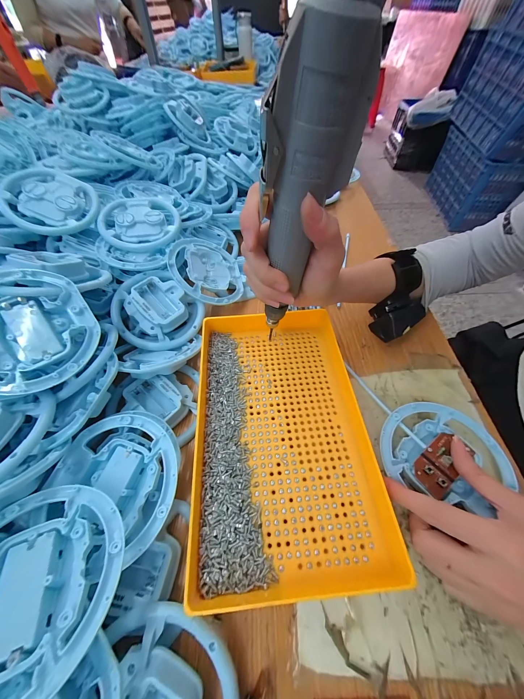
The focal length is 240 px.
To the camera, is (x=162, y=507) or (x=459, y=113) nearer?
(x=162, y=507)

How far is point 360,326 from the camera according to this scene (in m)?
0.325

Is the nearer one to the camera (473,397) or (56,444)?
(56,444)

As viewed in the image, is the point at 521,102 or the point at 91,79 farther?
the point at 521,102

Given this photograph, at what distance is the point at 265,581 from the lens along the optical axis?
0.172m

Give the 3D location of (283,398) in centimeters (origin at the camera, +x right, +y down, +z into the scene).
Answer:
(2.3, 5.2, 25.3)

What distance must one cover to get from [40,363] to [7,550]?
0.413 ft

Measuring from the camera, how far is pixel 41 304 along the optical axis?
211 millimetres

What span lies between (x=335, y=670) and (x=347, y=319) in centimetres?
31.2

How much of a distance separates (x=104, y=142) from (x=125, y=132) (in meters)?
0.154

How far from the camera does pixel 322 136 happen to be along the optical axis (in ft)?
0.376

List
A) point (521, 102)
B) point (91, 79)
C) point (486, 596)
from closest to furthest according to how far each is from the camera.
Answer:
1. point (486, 596)
2. point (91, 79)
3. point (521, 102)

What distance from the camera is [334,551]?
18.3cm

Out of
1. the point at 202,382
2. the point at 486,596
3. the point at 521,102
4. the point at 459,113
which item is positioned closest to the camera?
the point at 486,596

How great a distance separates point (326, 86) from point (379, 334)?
233 mm

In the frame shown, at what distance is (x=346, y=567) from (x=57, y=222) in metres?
0.473

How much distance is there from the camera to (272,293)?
0.197 m

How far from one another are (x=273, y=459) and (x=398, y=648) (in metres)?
0.143

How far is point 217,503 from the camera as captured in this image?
19.4 cm

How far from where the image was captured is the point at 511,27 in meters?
1.450

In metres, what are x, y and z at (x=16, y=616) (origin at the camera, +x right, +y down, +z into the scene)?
(-0.133, 0.144, 0.130)

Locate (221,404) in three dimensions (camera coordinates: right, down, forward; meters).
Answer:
(-0.041, 0.056, 0.244)

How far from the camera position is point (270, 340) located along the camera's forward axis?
0.980 feet
